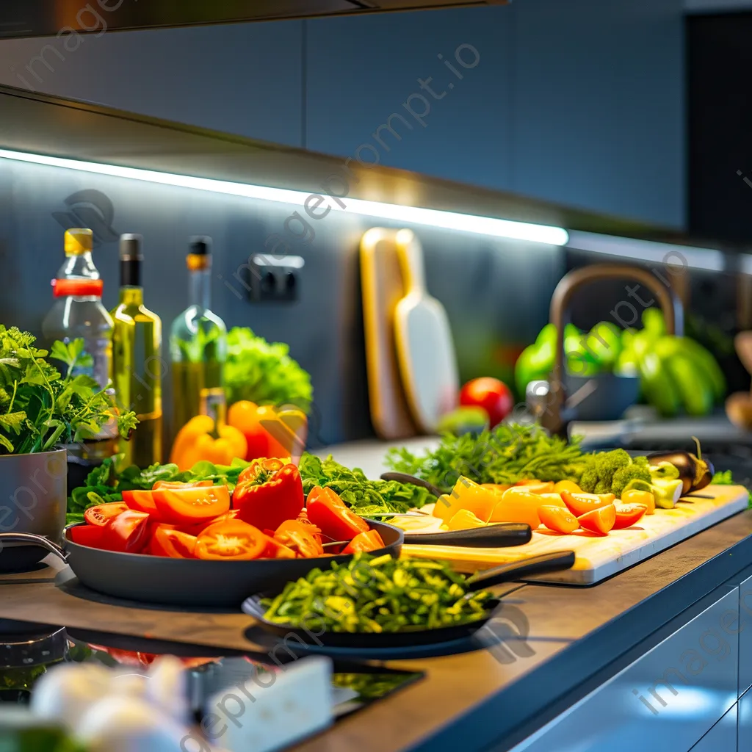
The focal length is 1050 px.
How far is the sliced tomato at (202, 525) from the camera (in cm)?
105.9
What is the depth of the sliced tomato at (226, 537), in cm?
96.9
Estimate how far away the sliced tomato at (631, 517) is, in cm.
130.7
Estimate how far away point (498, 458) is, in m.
1.599
